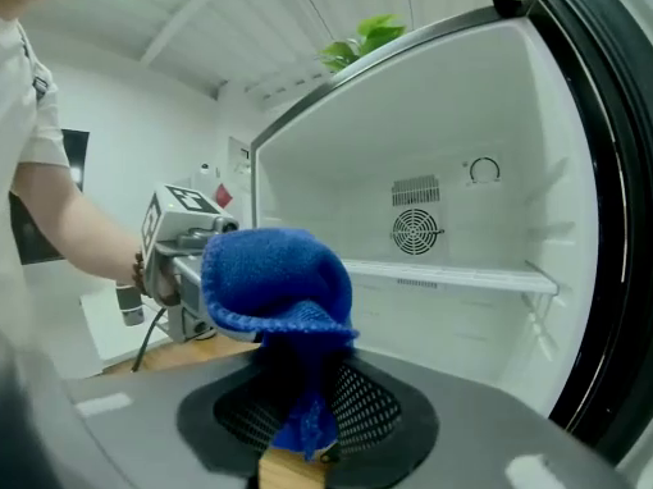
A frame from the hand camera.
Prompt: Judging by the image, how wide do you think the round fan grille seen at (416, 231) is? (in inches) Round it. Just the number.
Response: 3

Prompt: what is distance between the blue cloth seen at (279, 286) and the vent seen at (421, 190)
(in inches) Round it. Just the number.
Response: 13

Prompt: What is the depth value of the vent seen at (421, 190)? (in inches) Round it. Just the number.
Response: 12

